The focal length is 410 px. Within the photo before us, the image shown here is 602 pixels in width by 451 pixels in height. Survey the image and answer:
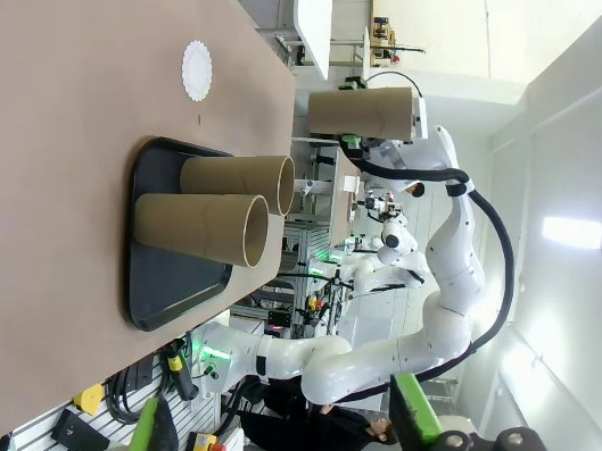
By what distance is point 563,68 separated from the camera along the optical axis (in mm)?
2931

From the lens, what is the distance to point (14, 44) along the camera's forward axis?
26.4cm

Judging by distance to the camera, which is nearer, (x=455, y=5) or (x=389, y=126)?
(x=389, y=126)

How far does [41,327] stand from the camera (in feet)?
1.133

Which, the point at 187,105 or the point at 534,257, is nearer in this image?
the point at 187,105

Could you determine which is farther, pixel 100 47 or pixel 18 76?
pixel 100 47

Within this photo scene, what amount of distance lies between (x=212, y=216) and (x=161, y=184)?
0.136 meters

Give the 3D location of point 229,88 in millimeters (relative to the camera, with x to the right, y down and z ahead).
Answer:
(-141, -276, 786)

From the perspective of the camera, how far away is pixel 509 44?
3687 mm

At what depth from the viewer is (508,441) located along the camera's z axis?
0.090 m

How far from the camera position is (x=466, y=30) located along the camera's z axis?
12.580ft

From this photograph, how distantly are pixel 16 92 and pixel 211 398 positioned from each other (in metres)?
1.066

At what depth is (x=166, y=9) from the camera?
0.503 meters

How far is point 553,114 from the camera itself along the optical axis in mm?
3153

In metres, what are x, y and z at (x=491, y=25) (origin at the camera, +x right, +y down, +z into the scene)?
(2.034, -2.129, 3.725)

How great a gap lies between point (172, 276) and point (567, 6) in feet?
15.826

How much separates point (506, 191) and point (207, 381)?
13.494 feet

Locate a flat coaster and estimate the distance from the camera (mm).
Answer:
(197,69), 633 mm
